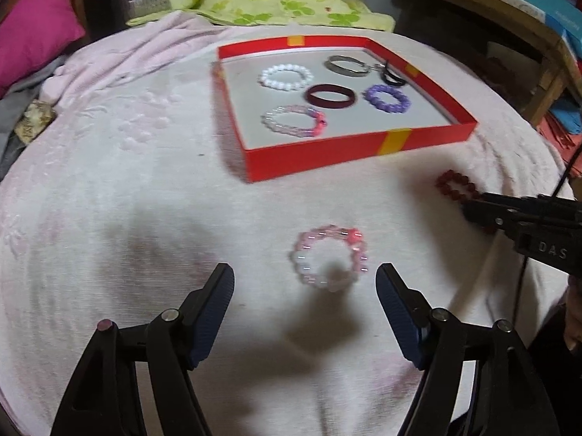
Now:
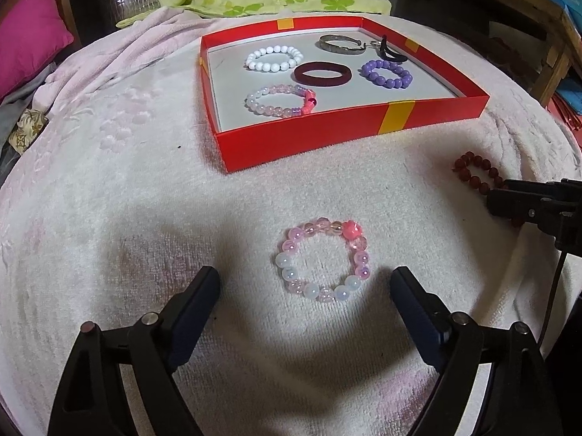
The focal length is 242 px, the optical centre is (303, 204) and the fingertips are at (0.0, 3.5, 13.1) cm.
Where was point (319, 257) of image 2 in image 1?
[328, 256]
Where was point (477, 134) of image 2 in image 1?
[464, 157]
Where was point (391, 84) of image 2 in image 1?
[392, 109]
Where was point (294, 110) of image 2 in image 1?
[307, 131]
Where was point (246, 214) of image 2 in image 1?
[268, 218]
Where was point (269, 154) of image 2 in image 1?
[287, 168]
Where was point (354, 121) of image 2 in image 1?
[358, 145]
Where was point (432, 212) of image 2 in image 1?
[420, 223]
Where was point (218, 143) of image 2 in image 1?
[245, 157]
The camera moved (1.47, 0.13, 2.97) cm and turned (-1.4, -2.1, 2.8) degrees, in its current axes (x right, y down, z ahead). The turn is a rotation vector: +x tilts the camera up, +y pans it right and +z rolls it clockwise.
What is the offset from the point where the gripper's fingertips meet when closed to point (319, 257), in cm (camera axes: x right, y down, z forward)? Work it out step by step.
In image 1: (328, 256)
Lens distortion: small
With the camera's turn undone = (328, 256) rotated by (1.4, 2.1, -2.8) degrees = (339, 249)
Parallax in x = 339 − 319 = 20 px
Pixels from centre = 339 − 303 = 36 px
Depth = (focal length × move right − pixels from centre × move ahead) ÷ parallax = (242 × 1.47 − 36 × 2.97) ÷ 20 = (355.74 − 106.92) ÷ 20 = 248.82 ÷ 20 = 12.4 cm
Right of the camera = (x − centre x) × depth ÷ focal length = (319 − 303) × 12.4 ÷ 242 = 0.8 cm
Down from the camera = (y − centre y) × depth ÷ focal length = (257 − 204) × 12.4 ÷ 242 = 2.7 cm
From the fingertips = (right, down, depth) − fingertips = (0.8, 2.7, 12.4) − (0.0, 3.5, 13.1) = (0.8, -0.8, -0.7) cm
Would the fingertips close on that exact spot? yes
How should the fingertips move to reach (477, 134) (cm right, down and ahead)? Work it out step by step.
In image 1: (464, 157)
Lens distortion: too large to triangulate
Estimated depth ≈ 18.1 cm
Right of the camera ≈ 16.8 cm
Down from the camera ≈ -6.7 cm
From the fingertips = (right, down, depth) − fingertips = (16.8, -6.7, 18.1) − (0.0, 3.5, 13.1) = (16.8, -10.2, 5.0) cm
Would the fingertips close on that exact spot? no
